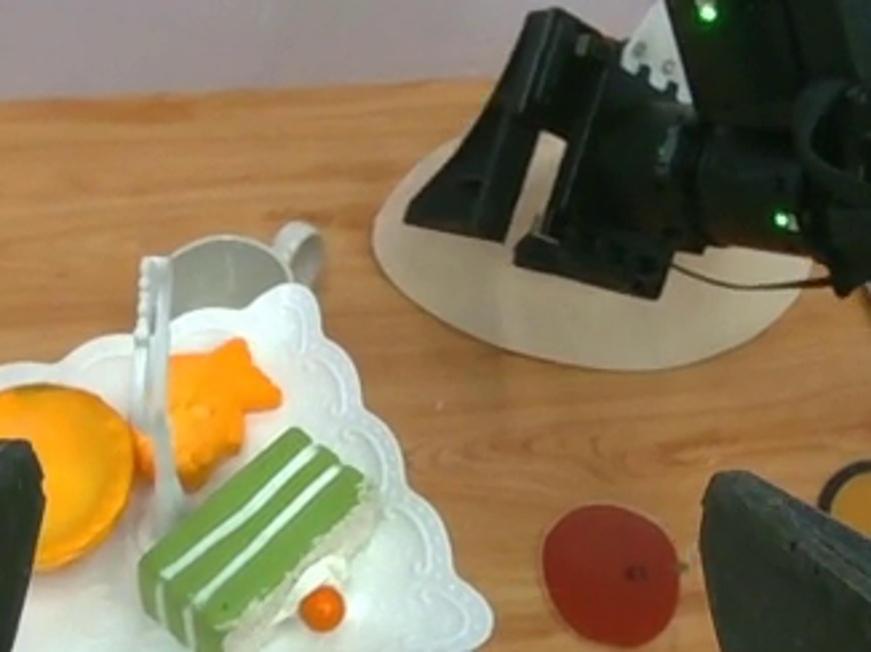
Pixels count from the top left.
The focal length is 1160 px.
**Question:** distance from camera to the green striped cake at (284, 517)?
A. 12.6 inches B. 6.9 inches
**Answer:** A.

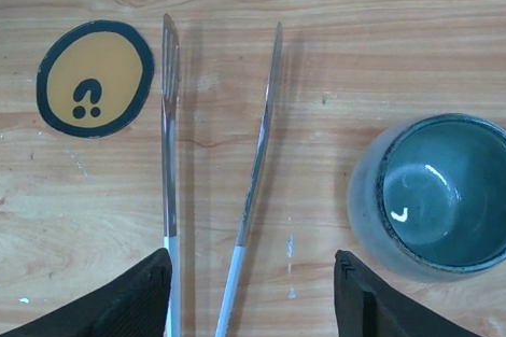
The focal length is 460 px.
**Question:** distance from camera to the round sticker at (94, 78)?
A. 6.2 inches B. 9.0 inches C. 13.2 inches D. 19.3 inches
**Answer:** C.

